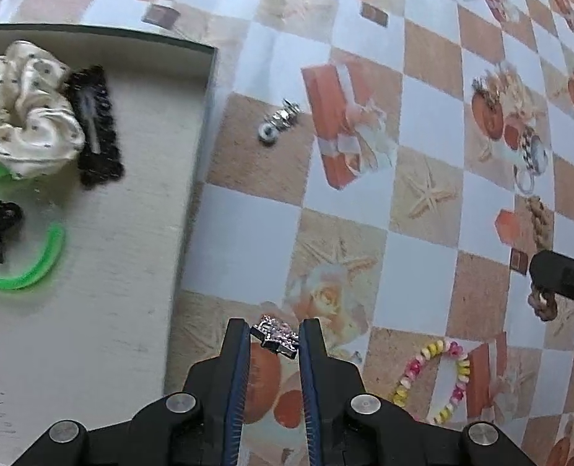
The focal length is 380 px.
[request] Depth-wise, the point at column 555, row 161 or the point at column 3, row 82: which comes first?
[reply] the point at column 3, row 82
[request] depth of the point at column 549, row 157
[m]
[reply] roughly 0.324 m
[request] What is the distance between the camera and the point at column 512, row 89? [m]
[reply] roughly 0.324 m
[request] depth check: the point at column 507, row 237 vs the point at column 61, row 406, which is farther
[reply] the point at column 507, row 237
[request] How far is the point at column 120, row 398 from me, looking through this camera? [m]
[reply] roughly 0.198 m
